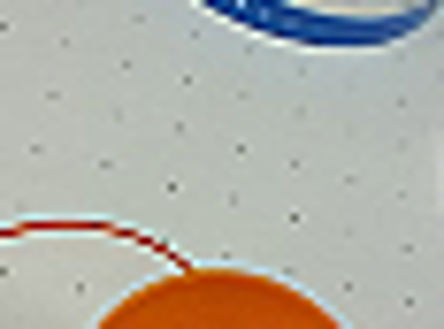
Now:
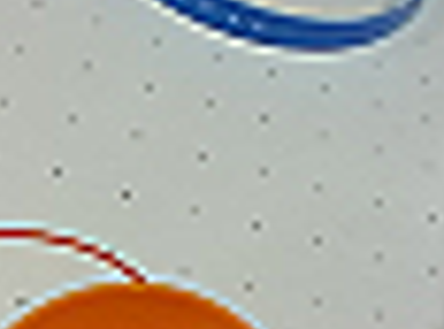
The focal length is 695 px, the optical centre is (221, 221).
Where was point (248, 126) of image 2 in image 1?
[281, 119]
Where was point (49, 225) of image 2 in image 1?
[101, 216]
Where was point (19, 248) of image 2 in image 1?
[75, 237]
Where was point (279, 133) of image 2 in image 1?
[310, 127]
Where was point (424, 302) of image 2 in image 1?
out of view
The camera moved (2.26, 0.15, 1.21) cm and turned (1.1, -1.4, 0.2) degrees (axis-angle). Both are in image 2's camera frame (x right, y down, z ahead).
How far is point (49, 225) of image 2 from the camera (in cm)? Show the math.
Same point in image 1: (101, 216)
Lens distortion: small
With the camera's turn undone = (101, 216) rotated by (-1.1, 1.4, -0.2) degrees = (118, 230)
Parallax in x = 118 - 49 = 69 px
Pixels from centre = 118 - 221 = -103 px
Depth = (focal length * move right - pixels from centre * move ahead) / parallax = (695 * 2.26 - (-103) * 1.21) / 69 = (1570.7 - (-124.63)) / 69 = 1695.33 / 69 = 24.6 cm
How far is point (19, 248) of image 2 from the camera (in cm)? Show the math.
Same point in image 1: (75, 237)
Lens distortion: small
With the camera's turn undone = (75, 237) rotated by (-1.1, 1.4, -0.2) degrees = (93, 251)
Parallax in x = 93 - 19 = 74 px
Pixels from centre = 93 - 221 = -128 px
Depth = (focal length * move right - pixels from centre * move ahead) / parallax = (695 * 2.26 - (-128) * 1.21) / 74 = (1570.7 - (-154.88)) / 74 = 1725.58 / 74 = 23.3 cm
